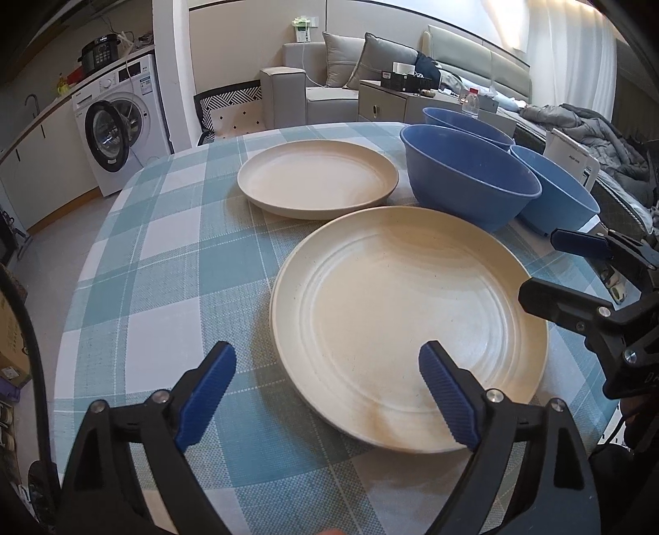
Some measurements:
The image puts the surface at (235, 170) at a depth of 34.2 centimetres.
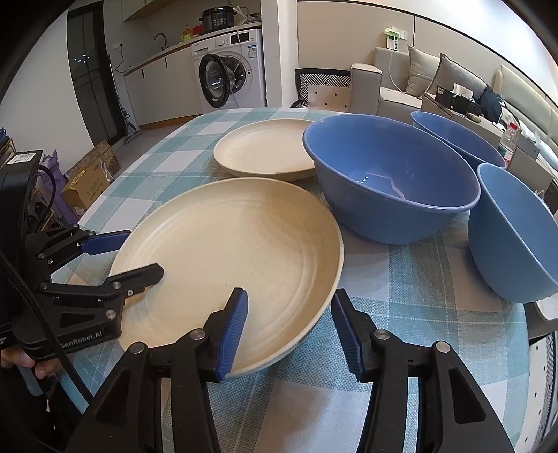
The image puts the surface at (135, 143) at a depth of 172.2 centimetres.
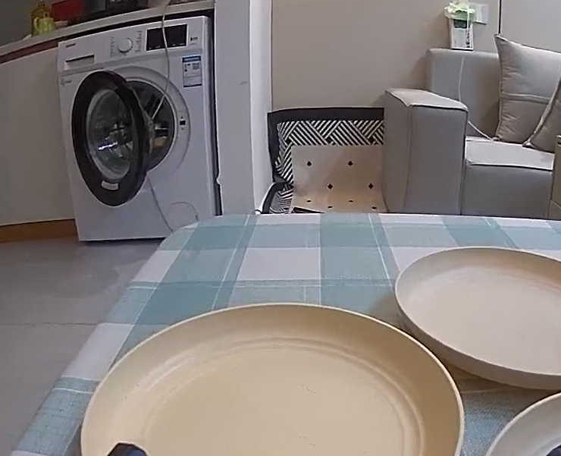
The image puts the surface at (9, 296) at a depth of 147.5 centimetres.
